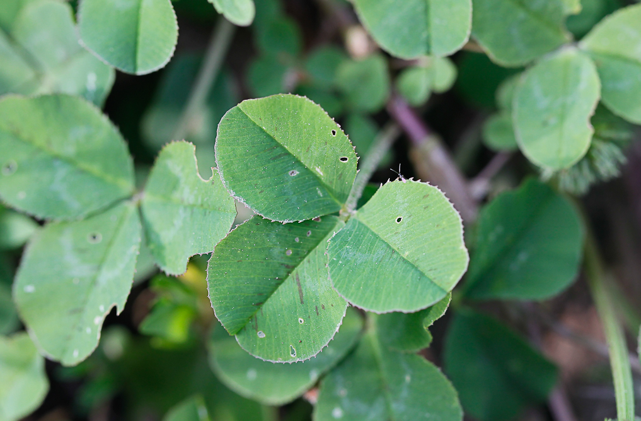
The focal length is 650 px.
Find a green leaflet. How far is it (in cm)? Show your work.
Location: (76, 280)
Opposite edges: (39, 347), (123, 202)
Apparent size = sqrt((123 - 39)^2 + (347 - 202)^2) = 168 px
Real size ≈ 2.2 cm
Distance = focal length * real size / apparent size = 650 * 2.2 / 168 = 8.5 cm
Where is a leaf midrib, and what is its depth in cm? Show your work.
Location: (298, 159)
Opposite edges: (239, 105), (343, 204)
Apparent size = sqrt((343 - 239)^2 + (204 - 105)^2) = 144 px
Real size ≈ 1.6 cm
Distance = focal length * real size / apparent size = 650 * 1.6 / 144 = 7.2 cm
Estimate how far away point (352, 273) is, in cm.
6.7
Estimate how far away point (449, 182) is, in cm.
10.6
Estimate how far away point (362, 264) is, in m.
0.068
